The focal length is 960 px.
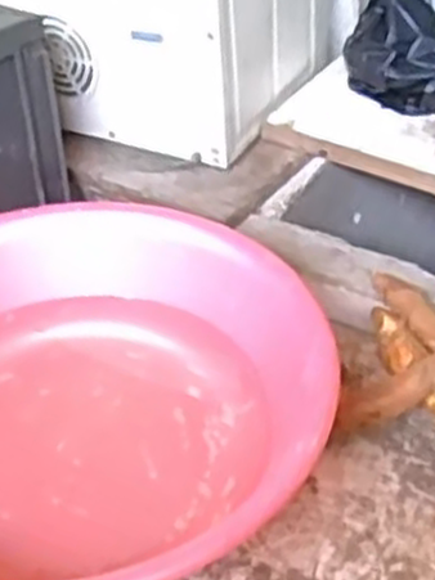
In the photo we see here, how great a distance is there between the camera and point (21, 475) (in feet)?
2.508

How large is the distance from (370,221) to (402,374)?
0.530m

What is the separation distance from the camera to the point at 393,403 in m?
0.798

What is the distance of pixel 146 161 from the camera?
1.093 metres

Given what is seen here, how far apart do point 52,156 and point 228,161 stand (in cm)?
19.5

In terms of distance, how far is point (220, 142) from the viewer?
104.4 centimetres

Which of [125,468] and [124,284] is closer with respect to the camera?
[125,468]

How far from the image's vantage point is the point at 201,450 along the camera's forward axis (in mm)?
780

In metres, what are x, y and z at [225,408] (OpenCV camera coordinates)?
(0.007, 0.099, 0.813)

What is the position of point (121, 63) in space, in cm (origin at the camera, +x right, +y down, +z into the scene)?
(-10.7, -25.4, 106.1)

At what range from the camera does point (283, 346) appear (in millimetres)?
759

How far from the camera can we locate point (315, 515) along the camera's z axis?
0.749 m

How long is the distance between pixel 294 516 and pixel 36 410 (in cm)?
23.3

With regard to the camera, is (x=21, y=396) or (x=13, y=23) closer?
(x=21, y=396)

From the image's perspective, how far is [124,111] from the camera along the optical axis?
109.9 cm

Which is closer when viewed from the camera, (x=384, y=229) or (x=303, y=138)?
(x=303, y=138)

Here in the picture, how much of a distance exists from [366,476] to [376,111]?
49.9cm

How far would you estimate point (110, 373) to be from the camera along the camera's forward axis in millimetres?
847

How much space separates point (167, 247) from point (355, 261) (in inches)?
7.90

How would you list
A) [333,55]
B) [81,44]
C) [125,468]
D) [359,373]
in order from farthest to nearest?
[333,55], [81,44], [359,373], [125,468]

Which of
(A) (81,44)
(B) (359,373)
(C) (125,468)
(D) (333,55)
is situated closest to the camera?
(C) (125,468)

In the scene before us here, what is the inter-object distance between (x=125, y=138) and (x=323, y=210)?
9.87 inches

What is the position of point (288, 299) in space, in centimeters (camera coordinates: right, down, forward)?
(5.7, 0.7, 77.1)
